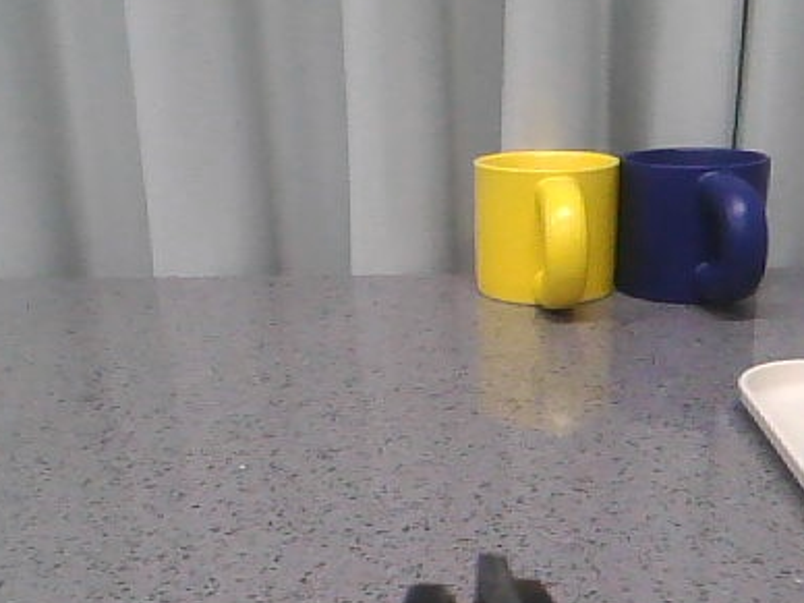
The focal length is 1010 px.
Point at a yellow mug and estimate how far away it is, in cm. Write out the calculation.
Position in the image: (543, 231)
Edges: (475, 230), (614, 230)
Span in the image = 614 - 475 = 139 px
Real span ≈ 8.4 cm
Depth = focal length × real span / span in the image = 1010 × 8.4 / 139 = 61.0 cm
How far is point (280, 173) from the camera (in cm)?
70.0
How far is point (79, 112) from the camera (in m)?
0.697
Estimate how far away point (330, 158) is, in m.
0.692
